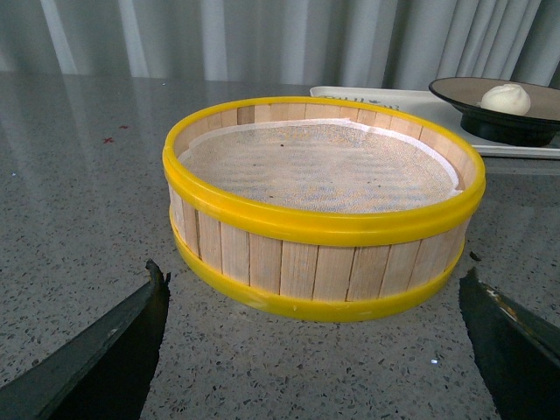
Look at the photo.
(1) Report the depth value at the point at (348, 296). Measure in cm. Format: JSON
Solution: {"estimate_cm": 18.5}
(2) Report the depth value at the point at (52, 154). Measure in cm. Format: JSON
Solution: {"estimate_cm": 36.6}
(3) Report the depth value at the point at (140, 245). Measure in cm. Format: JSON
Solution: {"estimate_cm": 24.3}
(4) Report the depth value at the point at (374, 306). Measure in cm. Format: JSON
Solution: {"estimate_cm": 19.0}
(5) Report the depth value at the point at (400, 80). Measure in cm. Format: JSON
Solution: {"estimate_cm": 70.8}
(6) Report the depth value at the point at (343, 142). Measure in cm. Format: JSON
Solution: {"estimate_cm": 34.4}
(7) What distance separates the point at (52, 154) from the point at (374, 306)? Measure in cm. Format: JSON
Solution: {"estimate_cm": 35.9}
